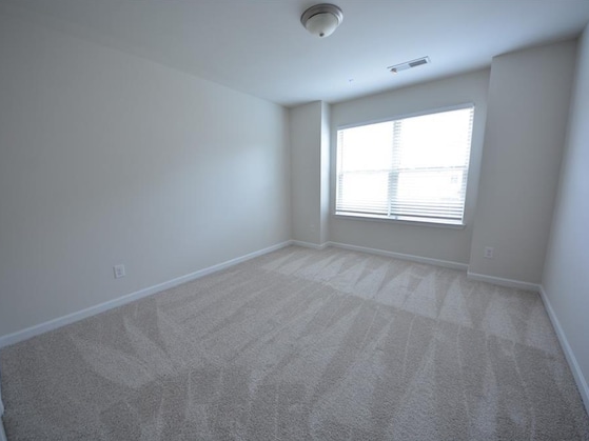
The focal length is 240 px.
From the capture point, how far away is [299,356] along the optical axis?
168 centimetres

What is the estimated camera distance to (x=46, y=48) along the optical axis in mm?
1800

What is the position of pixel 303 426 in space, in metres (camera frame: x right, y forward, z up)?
(0.05, 1.22, -1.03)

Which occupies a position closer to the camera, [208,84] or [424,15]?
[424,15]

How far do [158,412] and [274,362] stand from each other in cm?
69

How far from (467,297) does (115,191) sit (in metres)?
3.56

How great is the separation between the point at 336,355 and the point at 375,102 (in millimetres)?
3345

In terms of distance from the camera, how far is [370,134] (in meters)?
3.69

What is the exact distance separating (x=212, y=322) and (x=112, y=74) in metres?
2.38

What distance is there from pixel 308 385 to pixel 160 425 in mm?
797

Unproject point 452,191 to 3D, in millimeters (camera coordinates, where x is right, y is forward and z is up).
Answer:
(2003, 3146, 377)

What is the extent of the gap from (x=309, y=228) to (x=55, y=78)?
342cm

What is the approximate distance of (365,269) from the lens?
3.22 meters

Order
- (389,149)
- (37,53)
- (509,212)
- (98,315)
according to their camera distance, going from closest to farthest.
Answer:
(37,53) < (98,315) < (509,212) < (389,149)

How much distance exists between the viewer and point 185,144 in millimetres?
2737

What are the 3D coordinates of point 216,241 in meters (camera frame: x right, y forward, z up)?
(-1.03, 3.19, -0.28)

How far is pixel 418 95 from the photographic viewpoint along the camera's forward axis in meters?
3.20

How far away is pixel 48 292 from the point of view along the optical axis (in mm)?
1947

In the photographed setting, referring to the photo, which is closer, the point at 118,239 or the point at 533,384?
the point at 533,384

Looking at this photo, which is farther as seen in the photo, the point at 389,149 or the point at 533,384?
the point at 389,149

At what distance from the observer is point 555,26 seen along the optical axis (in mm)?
1995

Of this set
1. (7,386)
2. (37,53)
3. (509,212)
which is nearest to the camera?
(7,386)

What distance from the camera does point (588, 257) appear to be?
61.5 inches
